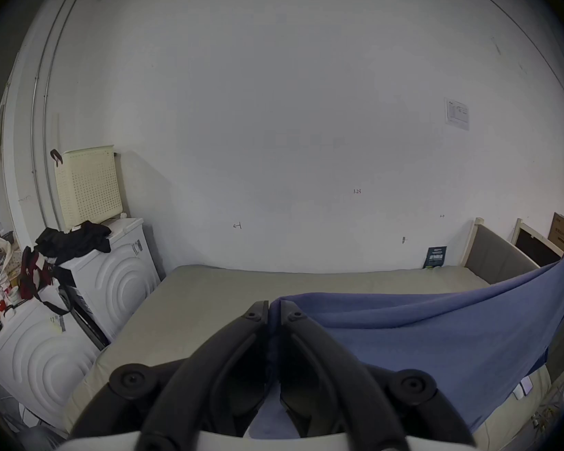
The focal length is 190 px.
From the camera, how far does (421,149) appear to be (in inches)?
32.18

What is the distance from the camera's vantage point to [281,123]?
0.85 m

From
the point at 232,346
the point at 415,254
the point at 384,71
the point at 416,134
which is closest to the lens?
the point at 232,346

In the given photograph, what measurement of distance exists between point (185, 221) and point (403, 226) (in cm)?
128.0

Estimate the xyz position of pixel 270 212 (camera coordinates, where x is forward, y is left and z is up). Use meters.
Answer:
(1.017, 0.059, 0.066)

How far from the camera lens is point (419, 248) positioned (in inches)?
40.33

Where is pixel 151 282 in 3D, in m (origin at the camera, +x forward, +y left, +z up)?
(1.027, 0.832, -0.372)

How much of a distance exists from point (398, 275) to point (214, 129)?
51.17 inches

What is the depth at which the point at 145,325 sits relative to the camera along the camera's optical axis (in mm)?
655

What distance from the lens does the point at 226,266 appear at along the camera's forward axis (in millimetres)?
1169

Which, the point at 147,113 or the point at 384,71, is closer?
the point at 384,71

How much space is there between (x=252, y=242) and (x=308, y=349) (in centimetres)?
103.9

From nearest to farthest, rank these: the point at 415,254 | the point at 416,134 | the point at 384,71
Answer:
1. the point at 384,71
2. the point at 416,134
3. the point at 415,254

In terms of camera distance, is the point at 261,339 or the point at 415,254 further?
the point at 415,254

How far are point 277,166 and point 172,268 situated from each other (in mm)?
1013

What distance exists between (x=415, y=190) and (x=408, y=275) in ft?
1.63

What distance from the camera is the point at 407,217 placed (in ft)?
3.16

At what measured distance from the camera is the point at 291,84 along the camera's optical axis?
0.77m

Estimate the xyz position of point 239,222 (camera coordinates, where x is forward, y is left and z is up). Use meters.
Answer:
(1.054, 0.234, 0.014)

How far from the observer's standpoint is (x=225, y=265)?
1.17 m

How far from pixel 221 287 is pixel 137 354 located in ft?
1.79

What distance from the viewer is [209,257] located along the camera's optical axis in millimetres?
1156

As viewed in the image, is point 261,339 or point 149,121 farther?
point 149,121
